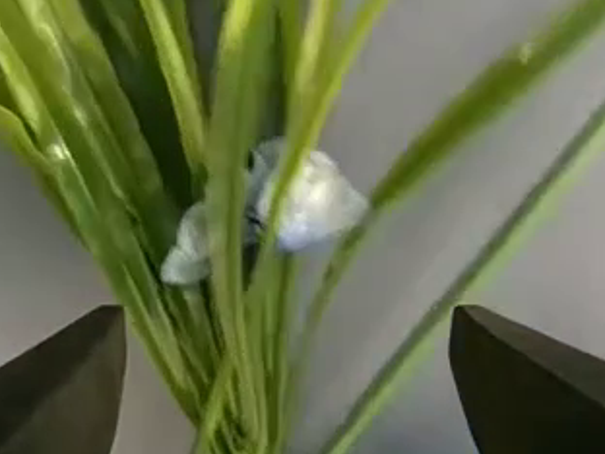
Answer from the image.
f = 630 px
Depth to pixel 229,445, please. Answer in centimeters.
Looks like 13.3 cm.
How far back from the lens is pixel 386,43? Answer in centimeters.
Roughly 12.2 cm.
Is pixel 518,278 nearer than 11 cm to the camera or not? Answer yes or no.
no
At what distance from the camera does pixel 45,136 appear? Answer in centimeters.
Somewhere near 10.3 cm.
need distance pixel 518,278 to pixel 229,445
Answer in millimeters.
About 74 mm.
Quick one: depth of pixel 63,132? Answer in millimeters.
It's 105 mm away.
